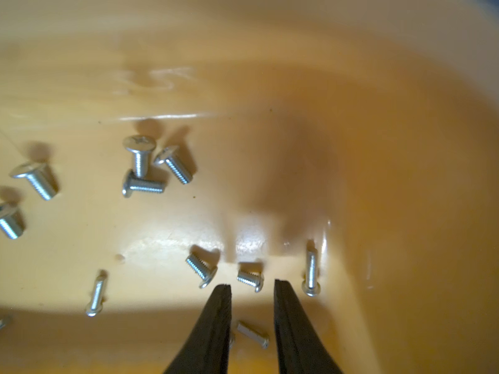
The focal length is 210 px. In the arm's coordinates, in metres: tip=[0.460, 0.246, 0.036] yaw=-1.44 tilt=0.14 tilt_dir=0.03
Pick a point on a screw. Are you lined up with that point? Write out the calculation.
Screw: pixel (29, 170)
Where the gripper would land: (253, 274)
Error right in the image ≈ -0.096 m
Error up in the image ≈ 0.054 m
Image right, in the arm's axes = (cos(yaw), sin(yaw)) = (cos(-1.44), sin(-1.44)) = (0.130, -0.991)
Image up, in the arm's axes = (-sin(yaw), cos(yaw)) = (0.991, 0.130)
Move = error right × image right + error up × image up = -0.096 × (0.130, -0.991) + 0.054 × (0.991, 0.130) = (0.041, 0.102) m
Target = tip + move = (0.460, 0.246) + (0.041, 0.102) = (0.501, 0.348) m
Distance to move = √(0.041² + 0.102²) = 0.110 m
Lined up (within 0.02 m)? 0.110 ≥ 0.02, so no
